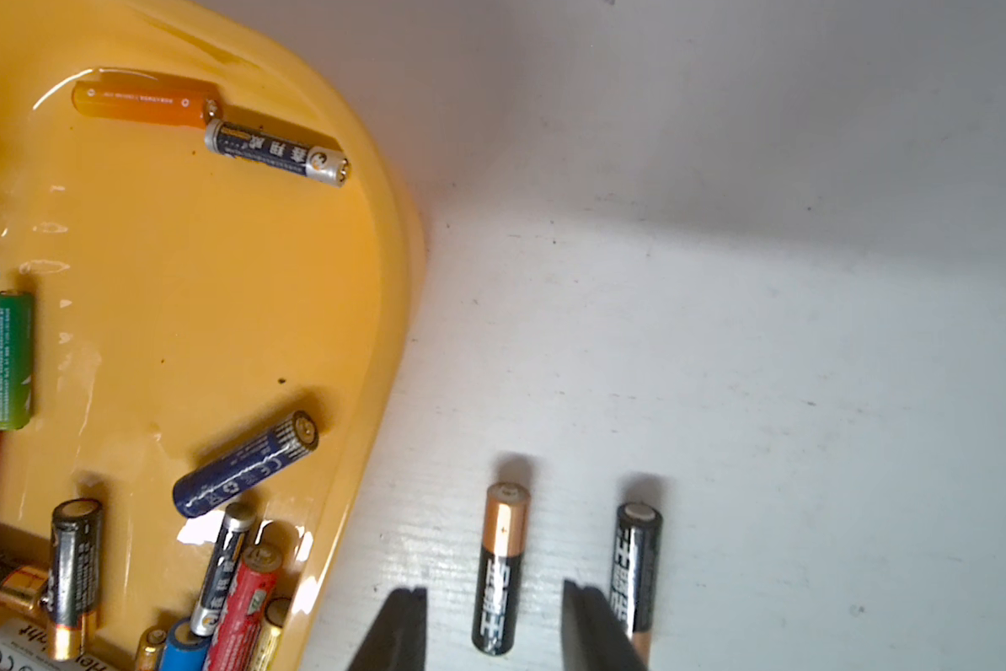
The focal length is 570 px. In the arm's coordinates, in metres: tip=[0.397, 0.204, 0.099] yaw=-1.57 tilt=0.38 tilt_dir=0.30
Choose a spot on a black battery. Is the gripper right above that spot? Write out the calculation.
Black battery: at (636, 563)
Going straight down, the gripper lands at: (519, 438)
Gap right in the picture ≈ 0.036 m
Gap up in the picture ≈ -0.030 m
Picture right, in the arm's axes = (cos(yaw), sin(yaw)) = (cos(-1.57), sin(-1.57)) = (0.001, -1.000)
Picture up, in the arm's axes = (-sin(yaw), cos(yaw)) = (1.000, 0.001)
Move = gap right * picture right + gap up * picture up = 0.036 * (0.001, -1.000) + (-0.030) * (1.000, 0.001) = (-0.030, -0.036) m
New position = tip + move = (0.397, 0.204) + (-0.030, -0.036) = (0.367, 0.168) m
Distance to move = sqrt((-0.030)^2 + (-0.036)^2) = 0.047 m
Lined up (within 0.02 m)? 0.047 >= 0.02, so no
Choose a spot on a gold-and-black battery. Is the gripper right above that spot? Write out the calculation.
Gold-and-black battery: at (500, 555)
Going straight down, the gripper lands at: (519, 438)
Gap right in the picture ≈ -0.005 m
Gap up in the picture ≈ -0.030 m
Picture right, in the arm's axes = (cos(yaw), sin(yaw)) = (cos(-1.57), sin(-1.57)) = (0.001, -1.000)
Picture up, in the arm's axes = (-sin(yaw), cos(yaw)) = (1.000, 0.001)
Move = gap right * picture right + gap up * picture up = -0.005 * (0.001, -1.000) + (-0.030) * (1.000, 0.001) = (-0.030, 0.005) m
New position = tip + move = (0.397, 0.204) + (-0.030, 0.005) = (0.367, 0.209) m
Distance to move = sqrt((-0.030)^2 + 0.005^2) = 0.030 m
Lined up (within 0.02 m)? 0.030 >= 0.02, so no
